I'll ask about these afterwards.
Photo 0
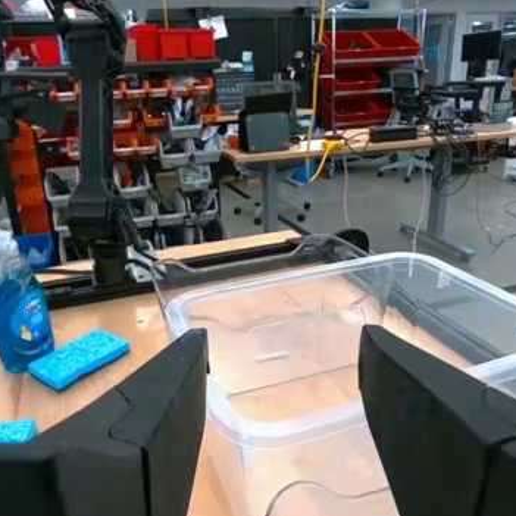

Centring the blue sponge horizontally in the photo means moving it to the right.
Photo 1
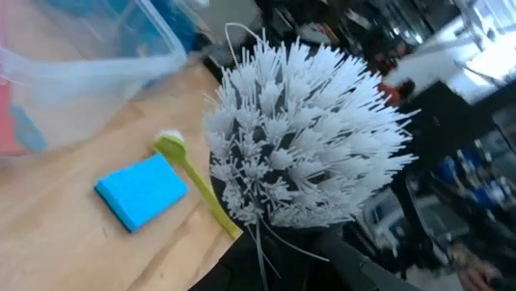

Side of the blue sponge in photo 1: left.
